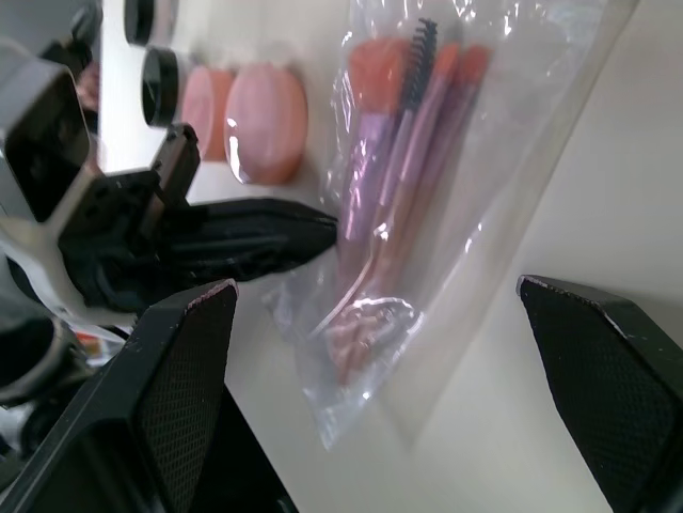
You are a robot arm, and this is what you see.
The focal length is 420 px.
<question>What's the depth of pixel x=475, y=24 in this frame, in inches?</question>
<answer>4.2 inches from the camera.</answer>
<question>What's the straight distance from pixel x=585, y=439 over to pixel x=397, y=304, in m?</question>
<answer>About 0.066 metres apart.</answer>
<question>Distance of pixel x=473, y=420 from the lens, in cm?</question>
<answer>11.6 centimetres or so.</answer>
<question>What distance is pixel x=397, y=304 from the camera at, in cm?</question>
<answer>Somewhere near 13.4 centimetres.</answer>
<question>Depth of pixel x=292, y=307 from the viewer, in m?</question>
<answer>Somewhere near 0.186 metres.</answer>
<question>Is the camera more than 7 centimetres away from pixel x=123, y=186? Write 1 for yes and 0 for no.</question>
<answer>1</answer>
